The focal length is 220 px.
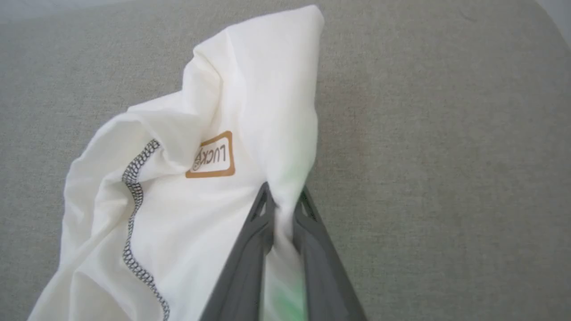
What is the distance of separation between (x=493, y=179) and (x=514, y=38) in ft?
0.543

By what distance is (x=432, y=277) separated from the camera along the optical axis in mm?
138

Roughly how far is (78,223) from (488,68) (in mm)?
349

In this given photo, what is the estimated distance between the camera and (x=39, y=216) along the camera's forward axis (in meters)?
0.172

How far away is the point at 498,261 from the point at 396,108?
4.97 inches

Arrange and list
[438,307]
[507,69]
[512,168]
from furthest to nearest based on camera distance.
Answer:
1. [507,69]
2. [512,168]
3. [438,307]

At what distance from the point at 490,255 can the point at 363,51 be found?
7.38 inches

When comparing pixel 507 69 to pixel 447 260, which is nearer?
pixel 447 260

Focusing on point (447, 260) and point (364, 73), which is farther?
point (364, 73)

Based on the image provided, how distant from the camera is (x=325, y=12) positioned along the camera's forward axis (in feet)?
0.735

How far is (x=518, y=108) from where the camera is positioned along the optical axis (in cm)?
17.5

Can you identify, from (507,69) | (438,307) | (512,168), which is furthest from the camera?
(507,69)

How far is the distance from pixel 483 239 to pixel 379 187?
0.247 ft

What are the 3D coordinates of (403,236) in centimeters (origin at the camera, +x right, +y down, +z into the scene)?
(8.0, 5.1, 14.7)

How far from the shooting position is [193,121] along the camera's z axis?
0.133 m

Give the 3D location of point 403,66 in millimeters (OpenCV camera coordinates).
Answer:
(106, -84, 193)

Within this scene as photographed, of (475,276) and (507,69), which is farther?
(507,69)

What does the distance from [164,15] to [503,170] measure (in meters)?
0.360

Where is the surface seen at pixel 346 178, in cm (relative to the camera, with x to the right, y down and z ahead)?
(4.6, 1.3, 16.1)

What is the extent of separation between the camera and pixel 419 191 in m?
0.155

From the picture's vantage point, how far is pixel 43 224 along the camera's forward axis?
16.9 centimetres

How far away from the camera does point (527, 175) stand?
0.509 ft

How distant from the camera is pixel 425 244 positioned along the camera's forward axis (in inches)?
5.68
